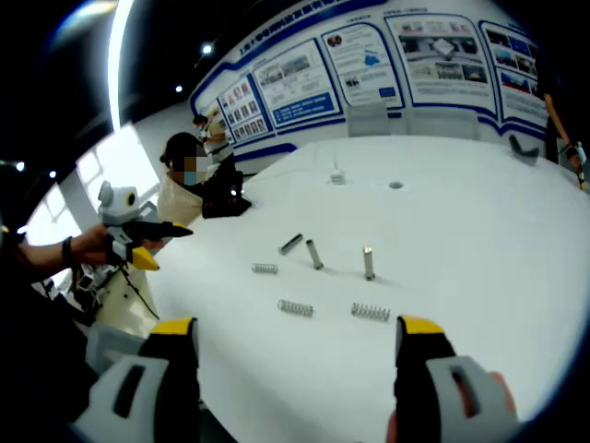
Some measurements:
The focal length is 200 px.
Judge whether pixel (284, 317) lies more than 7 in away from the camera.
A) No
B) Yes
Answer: B
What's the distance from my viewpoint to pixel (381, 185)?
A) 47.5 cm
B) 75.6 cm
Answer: A
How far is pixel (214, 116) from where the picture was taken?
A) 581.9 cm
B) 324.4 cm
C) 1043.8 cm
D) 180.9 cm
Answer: B
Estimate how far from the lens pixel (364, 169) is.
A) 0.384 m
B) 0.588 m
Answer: B
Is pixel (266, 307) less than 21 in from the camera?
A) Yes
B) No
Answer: A
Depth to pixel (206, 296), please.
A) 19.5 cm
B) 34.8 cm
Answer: B
